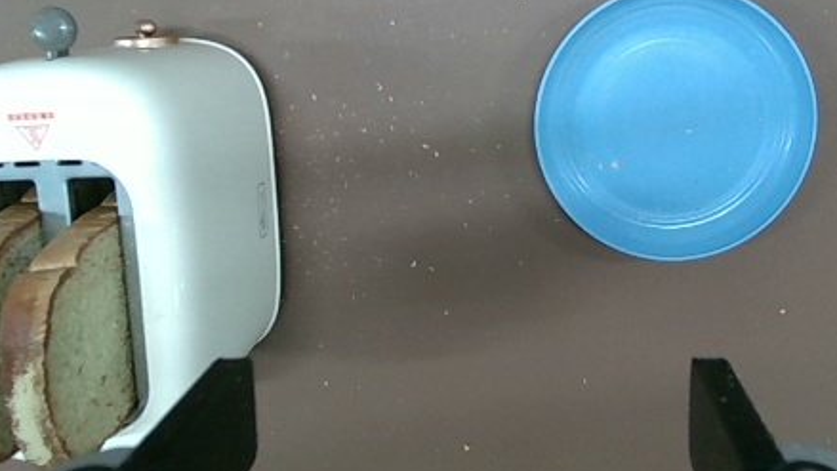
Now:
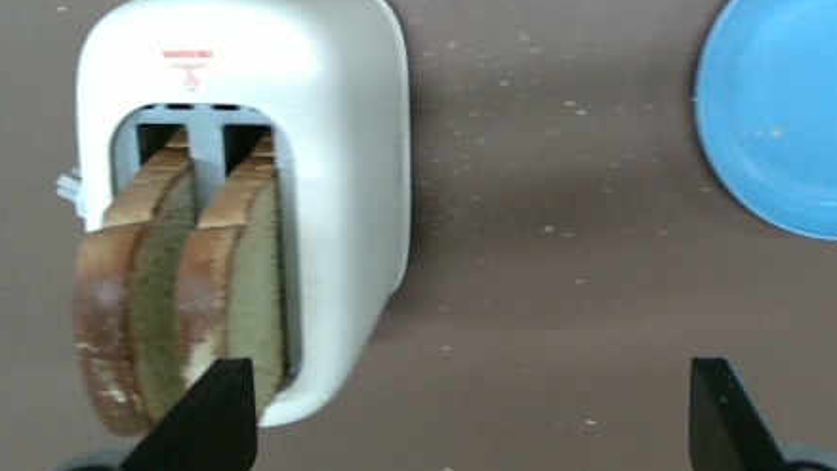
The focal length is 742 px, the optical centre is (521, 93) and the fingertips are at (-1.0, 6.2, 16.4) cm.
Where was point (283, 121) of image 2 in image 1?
[121, 173]
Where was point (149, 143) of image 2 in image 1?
[5, 199]
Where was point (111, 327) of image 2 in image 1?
out of view
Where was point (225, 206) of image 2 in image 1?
[58, 251]
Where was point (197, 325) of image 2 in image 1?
[18, 358]
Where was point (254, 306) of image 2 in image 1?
[90, 341]
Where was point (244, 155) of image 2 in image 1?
[94, 205]
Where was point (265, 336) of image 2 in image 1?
[107, 371]
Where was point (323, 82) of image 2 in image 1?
[160, 138]
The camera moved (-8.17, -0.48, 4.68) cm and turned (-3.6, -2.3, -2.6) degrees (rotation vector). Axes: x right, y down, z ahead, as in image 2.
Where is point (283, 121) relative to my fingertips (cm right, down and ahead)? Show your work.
Same point in image 1: (121, 173)
Lens distortion: small
Corrected for the turn = (121, 173) rotated by (3.6, 2.3, 2.6) degrees = (158, 108)
Shift in x = 158 - 283 = -125 px
Pixels from centre = 158 - 521 = -363 px
Depth = (focal length · move right - pixels from centre · move ahead) / shift = (742 · (-8.17) - (-363) · 4.68) / (-125) = (-6062.14 - (-1698.84)) / (-125) = -4363.3 / (-125) = 34.9 cm
Right of the camera = (x - centre x) · depth / focal length = (283 - 521) · 34.9 / 742 = -11.2 cm
Down from the camera = (y - centre y) · depth / focal length = (121 - 93) · 34.9 / 742 = 1.3 cm
Offset = (right, down, depth) - fingertips = (-11.2, 1.3, 34.9) - (-1.0, 6.2, 16.4) = (-10.2, -4.9, 18.5) cm
Would the fingertips close on that exact spot? no
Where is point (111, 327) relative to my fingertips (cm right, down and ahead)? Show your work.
Same point in image 1: out of view, so can't triangulate
Estimated depth ≈ 28.2 cm
Right of the camera ≈ -15.8 cm
Down from the camera ≈ 9.0 cm
Offset = (right, down, depth) - fingertips = (-15.8, 9.0, 28.2) - (-1.0, 6.2, 16.4) = (-14.8, 2.8, 11.8) cm
Would the fingertips close on that exact spot? no
